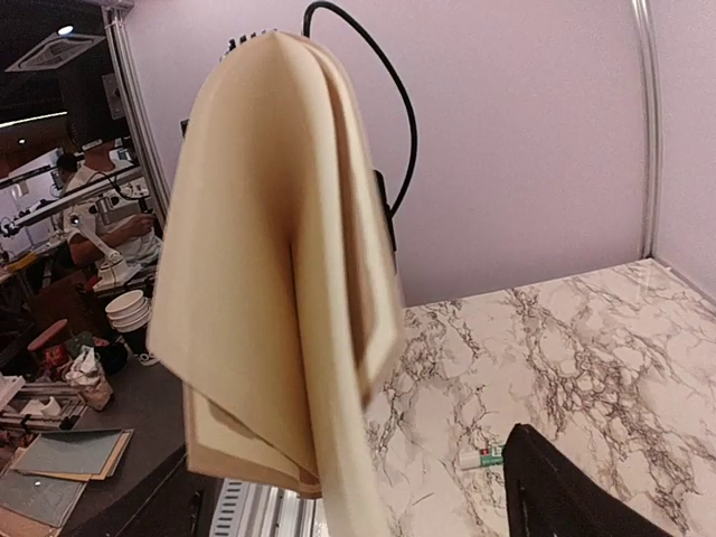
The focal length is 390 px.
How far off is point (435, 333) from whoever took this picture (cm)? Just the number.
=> 64
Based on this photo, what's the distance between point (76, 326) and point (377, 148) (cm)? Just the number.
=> 287
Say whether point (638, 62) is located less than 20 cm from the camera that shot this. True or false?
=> False
